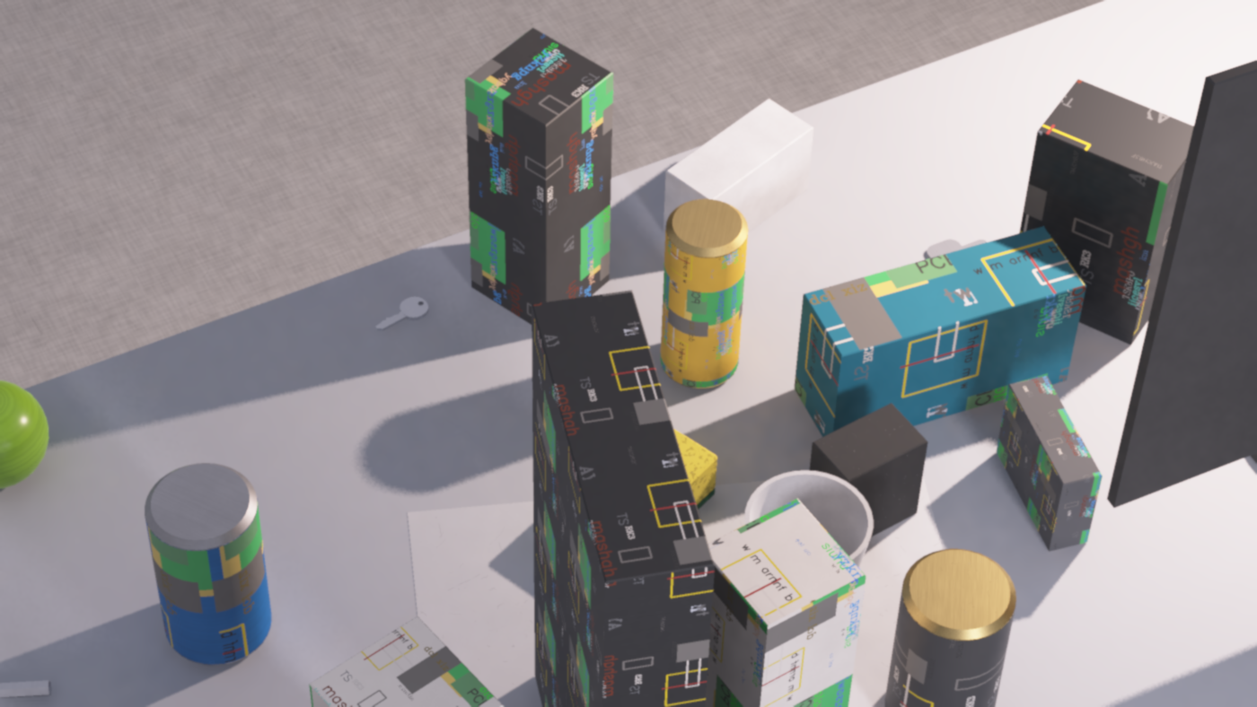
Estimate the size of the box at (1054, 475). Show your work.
True size ≈ 10.8 cm
Edge pixels: (1008, 386), (1087, 537)
Size in pixels = sqrt((1087 - 1008)^2 + (537 - 386)^2) = 170 px
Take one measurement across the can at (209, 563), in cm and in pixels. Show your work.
True size ≈ 6.5 cm
Edge pixels: (154, 571), (264, 557)
Size in pixels = sqrt((264 - 154)^2 + (571 - 557)^2) = 111 px
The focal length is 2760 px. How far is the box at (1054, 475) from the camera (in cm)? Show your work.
Distance from the camera = focal length * true size / size in pixels = 2760 * 10.8 / 170 = 175.3 cm
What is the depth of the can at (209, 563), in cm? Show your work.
Distance from the camera = focal length * true size / size in pixels = 2760 * 6.5 / 111 = 161.6 cm
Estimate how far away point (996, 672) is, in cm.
161.4
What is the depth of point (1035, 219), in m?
1.860
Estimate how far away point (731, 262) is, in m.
1.766
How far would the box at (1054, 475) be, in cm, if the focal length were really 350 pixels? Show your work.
Distance from the camera = focal length * true size / size in pixels = 350 * 10.8 / 170 = 22.2 cm
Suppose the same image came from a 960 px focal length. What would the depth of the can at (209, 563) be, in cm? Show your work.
Distance from the camera = focal length * true size / size in pixels = 960 * 6.5 / 111 = 56.2 cm
